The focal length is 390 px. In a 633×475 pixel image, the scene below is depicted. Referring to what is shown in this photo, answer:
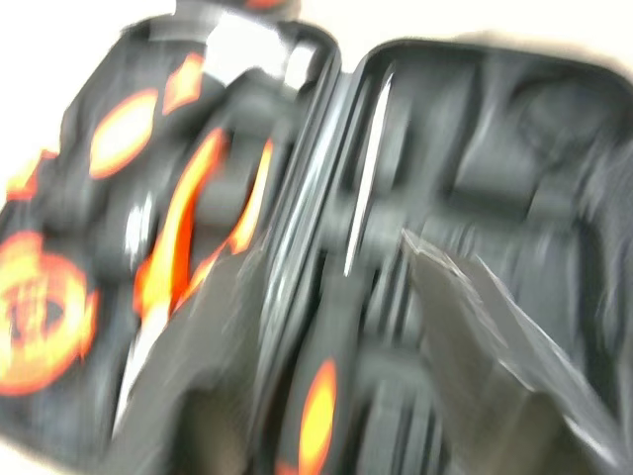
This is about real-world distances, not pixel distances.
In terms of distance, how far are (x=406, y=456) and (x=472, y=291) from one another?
112mm

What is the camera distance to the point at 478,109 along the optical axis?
0.200m

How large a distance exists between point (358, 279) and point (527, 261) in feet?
0.254

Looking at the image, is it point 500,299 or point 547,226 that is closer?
point 500,299

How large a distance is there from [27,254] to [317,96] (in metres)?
0.164

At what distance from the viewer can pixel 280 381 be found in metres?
0.158

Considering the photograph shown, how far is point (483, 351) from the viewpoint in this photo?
0.062m

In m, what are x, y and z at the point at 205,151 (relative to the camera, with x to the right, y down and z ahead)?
(-0.057, -0.043, 0.197)

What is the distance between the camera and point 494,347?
0.061 metres

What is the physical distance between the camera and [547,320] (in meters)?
0.164

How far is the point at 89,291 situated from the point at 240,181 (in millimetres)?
87

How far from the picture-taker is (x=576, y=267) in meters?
0.172

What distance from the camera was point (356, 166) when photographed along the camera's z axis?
0.192 metres

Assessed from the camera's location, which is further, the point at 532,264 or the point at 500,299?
the point at 532,264

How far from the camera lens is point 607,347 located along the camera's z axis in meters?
0.151

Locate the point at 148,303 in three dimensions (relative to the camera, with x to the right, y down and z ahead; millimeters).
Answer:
(-76, 30, 173)

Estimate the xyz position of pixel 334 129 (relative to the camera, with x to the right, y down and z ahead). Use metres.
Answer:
(0.008, -0.053, 0.194)

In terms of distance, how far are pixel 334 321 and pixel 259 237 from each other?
0.050m

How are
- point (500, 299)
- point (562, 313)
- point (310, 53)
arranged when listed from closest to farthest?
point (500, 299) → point (562, 313) → point (310, 53)

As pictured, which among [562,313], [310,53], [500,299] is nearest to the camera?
[500,299]

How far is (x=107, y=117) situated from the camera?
0.206 m

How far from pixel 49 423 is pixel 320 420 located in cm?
11.9
